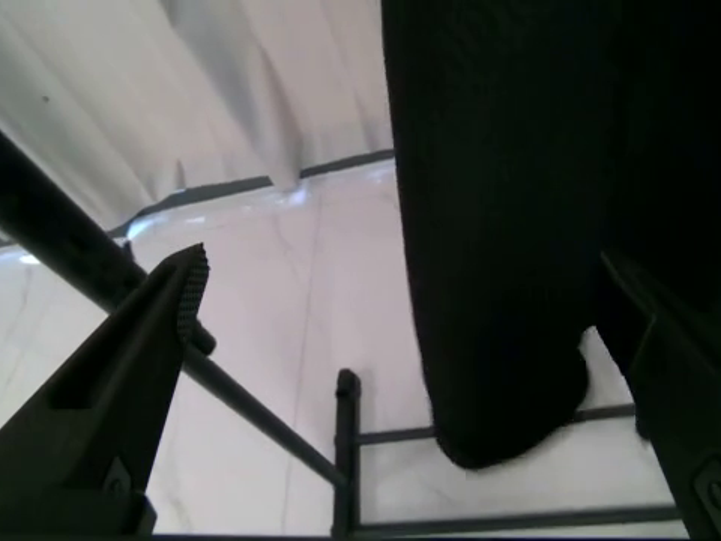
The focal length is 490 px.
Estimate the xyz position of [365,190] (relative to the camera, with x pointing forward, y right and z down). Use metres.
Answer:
(1.213, 0.012, -0.199)

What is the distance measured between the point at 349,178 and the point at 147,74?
528mm

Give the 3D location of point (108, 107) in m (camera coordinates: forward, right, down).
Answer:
(1.178, -0.620, -0.401)

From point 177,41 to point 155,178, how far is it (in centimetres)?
44.9

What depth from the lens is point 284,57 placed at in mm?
1091

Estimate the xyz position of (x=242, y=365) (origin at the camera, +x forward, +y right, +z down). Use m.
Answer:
(0.999, -0.244, 0.198)

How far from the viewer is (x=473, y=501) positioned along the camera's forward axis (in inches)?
28.36

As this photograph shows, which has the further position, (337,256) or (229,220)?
(229,220)

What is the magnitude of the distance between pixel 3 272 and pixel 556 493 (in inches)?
63.42

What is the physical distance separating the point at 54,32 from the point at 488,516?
1.251 meters

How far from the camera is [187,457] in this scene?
0.906 m

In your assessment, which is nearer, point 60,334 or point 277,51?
point 277,51

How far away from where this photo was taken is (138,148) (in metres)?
1.286

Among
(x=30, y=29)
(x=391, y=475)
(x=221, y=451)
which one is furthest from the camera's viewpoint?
(x=30, y=29)

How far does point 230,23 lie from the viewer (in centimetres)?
101.9

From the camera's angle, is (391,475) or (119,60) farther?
(119,60)

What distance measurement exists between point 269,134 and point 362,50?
0.979ft

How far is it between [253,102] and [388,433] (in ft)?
2.636

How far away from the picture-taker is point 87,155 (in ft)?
4.161

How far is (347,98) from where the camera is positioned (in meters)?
1.158

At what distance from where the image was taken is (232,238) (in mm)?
1260

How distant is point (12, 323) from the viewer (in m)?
1.310

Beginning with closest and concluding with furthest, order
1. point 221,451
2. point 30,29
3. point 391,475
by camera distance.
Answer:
point 391,475, point 221,451, point 30,29
